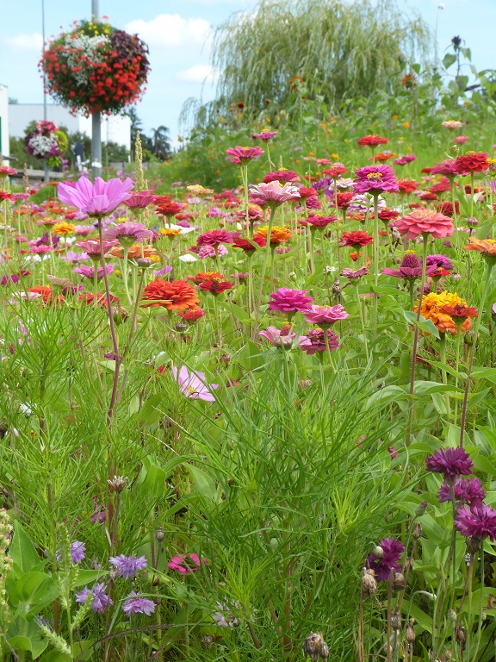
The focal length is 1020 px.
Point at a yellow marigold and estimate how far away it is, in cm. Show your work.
Position in the image: (438, 315)
Opposite edges: (422, 297), (469, 328)
Apparent size = sqrt((469 - 422)^2 + (328 - 297)^2) = 56 px
True size: about 6.6 cm
Depth = focal length * true size / apparent size = 1020 * 6.6 / 56 = 120.2 cm
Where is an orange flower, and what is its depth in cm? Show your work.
Position in the image: (171, 295)
Opposite edges: (143, 291), (199, 299)
Apparent size = sqrt((199 - 143)^2 + (299 - 291)^2) = 57 px
True size: about 7.0 cm
Depth = focal length * true size / apparent size = 1020 * 7.0 / 57 = 125.3 cm
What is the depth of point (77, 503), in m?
1.04
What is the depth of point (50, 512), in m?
0.97
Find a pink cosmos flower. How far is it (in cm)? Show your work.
Position in the image: (96, 195)
Opposite edges: (58, 196), (130, 194)
Apparent size = sqrt((130 - 58)^2 + (196 - 194)^2) = 72 px
True size: about 7.7 cm
Depth = focal length * true size / apparent size = 1020 * 7.7 / 72 = 109.1 cm
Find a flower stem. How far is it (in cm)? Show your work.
Position in the image: (474, 352)
Opposite edges: (460, 445), (489, 262)
Apparent size = sqrt((489 - 460)^2 + (445 - 262)^2) = 185 px
True size: about 21.3 cm
Depth = focal length * true size / apparent size = 1020 * 21.3 / 185 = 117.4 cm
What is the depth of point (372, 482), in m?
1.01
